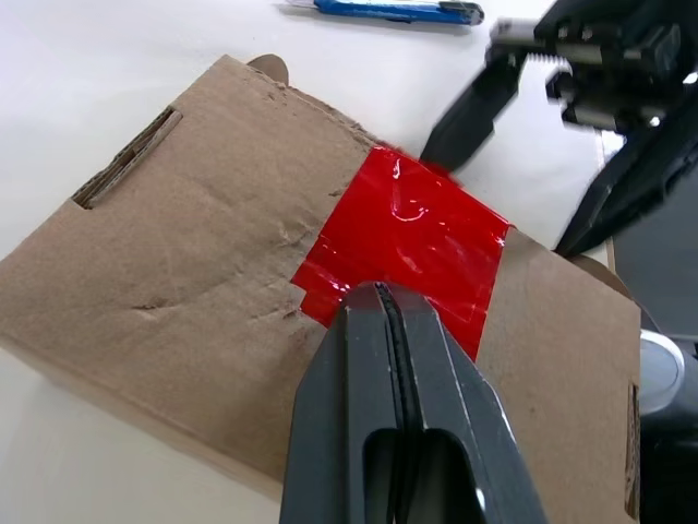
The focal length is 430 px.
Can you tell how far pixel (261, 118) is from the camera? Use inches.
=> 4.7 inches or so.
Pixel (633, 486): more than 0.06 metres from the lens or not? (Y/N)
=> Y
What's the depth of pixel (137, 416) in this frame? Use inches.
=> Maybe 3.2 inches.
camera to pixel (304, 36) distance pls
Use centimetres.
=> It's roughly 21.7 centimetres from the lens.
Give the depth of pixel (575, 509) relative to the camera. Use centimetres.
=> I'd estimate 10.1 centimetres.
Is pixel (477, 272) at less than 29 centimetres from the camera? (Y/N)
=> Y
